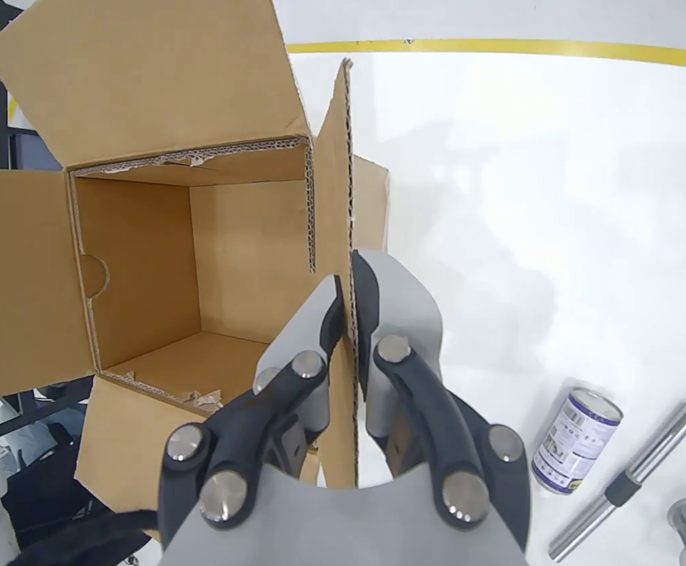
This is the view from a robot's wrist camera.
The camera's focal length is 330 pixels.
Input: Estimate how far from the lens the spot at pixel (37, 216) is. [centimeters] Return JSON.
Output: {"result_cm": 31.0}
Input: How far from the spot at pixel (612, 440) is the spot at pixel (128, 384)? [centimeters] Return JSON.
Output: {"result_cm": 48.8}
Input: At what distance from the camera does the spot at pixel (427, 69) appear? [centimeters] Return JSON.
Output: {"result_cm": 30.4}
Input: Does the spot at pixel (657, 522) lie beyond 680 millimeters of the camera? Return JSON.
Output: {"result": false}
